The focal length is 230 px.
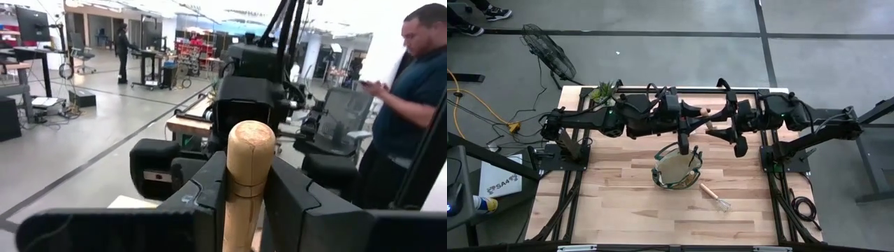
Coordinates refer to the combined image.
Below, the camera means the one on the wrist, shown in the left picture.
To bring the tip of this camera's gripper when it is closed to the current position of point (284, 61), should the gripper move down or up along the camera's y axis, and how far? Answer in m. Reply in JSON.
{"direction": "up", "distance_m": 0.089}

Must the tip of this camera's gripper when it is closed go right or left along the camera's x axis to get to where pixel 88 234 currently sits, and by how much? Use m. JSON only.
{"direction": "left", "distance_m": 0.032}

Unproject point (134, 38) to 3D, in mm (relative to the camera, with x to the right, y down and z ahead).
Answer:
(-2202, -2199, 5516)

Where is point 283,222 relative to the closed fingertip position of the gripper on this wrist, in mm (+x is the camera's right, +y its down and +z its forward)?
(11, 15, -29)

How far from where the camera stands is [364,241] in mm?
41

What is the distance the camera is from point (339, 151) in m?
2.222

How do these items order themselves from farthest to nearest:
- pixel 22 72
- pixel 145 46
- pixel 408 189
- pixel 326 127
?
pixel 145 46 → pixel 22 72 → pixel 326 127 → pixel 408 189

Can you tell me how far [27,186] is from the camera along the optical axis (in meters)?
2.020

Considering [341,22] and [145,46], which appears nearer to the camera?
[341,22]

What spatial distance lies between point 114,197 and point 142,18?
4569mm

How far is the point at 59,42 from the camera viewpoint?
3.709 metres

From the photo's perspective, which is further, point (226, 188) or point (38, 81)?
point (38, 81)

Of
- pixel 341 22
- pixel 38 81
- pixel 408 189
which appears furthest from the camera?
pixel 341 22

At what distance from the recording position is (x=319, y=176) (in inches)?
7.23

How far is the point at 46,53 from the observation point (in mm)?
3448

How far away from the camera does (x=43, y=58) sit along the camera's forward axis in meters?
3.429

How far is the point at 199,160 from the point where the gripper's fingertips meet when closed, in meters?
0.083

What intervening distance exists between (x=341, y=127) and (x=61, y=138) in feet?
11.163

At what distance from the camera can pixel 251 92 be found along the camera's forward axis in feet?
0.648

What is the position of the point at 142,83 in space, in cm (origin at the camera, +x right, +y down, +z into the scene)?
(-202.9, -109.4, 557.8)

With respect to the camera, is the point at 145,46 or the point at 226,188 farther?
the point at 145,46

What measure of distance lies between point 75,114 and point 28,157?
4.672ft

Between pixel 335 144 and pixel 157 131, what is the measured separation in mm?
2539

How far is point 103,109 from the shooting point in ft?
13.457

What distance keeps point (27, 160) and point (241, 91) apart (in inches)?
120.66

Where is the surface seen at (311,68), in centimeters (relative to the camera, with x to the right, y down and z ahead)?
(187.1, -129.5, 489.4)

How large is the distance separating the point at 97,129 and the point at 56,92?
1467mm
